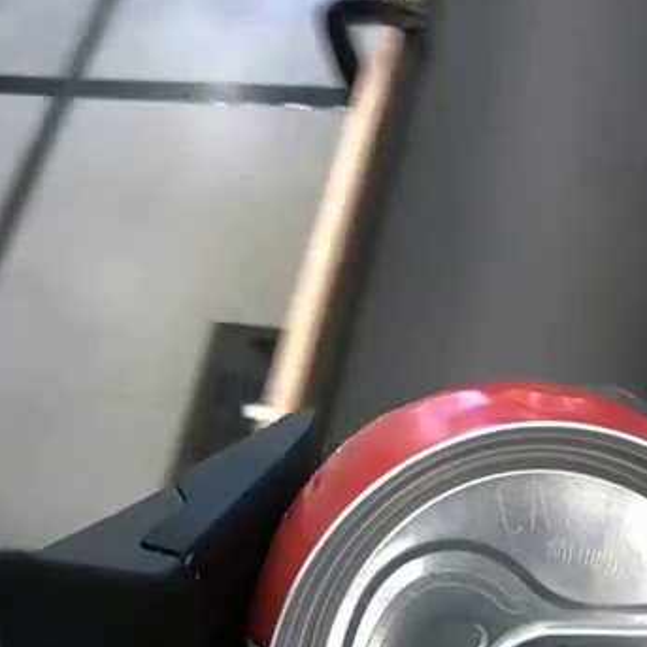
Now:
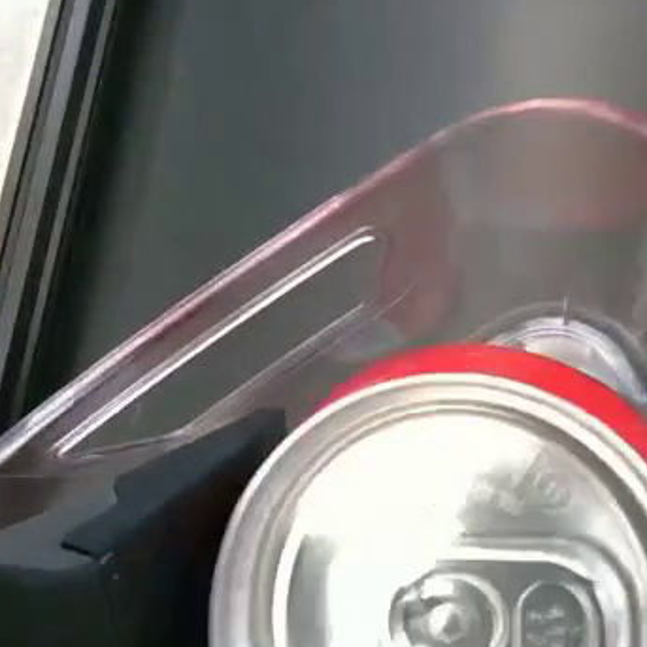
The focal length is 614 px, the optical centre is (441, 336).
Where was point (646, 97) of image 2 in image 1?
[631, 344]
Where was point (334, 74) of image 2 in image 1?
[477, 316]
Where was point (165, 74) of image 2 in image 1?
[384, 305]
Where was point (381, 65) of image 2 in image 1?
[502, 314]
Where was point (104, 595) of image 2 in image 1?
on the gripper
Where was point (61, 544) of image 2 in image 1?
on the gripper
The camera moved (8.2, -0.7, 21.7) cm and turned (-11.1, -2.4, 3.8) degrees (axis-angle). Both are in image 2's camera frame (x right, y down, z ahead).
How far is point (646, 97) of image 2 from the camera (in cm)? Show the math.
In image 1: (631, 344)
Lens distortion: small
With the camera's turn undone = (631, 344) rotated by (11.1, 2.4, -3.8) degrees = (660, 209)
Disparity in y = 209 − 97 = 112 px
Pixels from centre = 209 − 336 = -127 px
Depth = (focal length × move down − pixels from centre × move ahead) / disparity = (614 × (-0.7) − (-127) × 21.7) / 112 = (-429.8 − (-2755.9)) / 112 = 2326.1 / 112 = 20.8 cm
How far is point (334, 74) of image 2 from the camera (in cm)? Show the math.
In image 1: (477, 316)
Lens distortion: small
With the camera's turn undone = (477, 316) rotated by (11.1, 2.4, -3.8) degrees = (499, 191)
Disparity in x = 499 − 334 = 165 px
Pixels from centre = 499 − 441 = 58 px
Depth = (focal length × move right − pixels from centre × move ahead) / disparity = (614 × 8.2 − 58 × 21.7) / 165 = (5034.8 − 1258.6) / 165 = 3776.2 / 165 = 22.9 cm
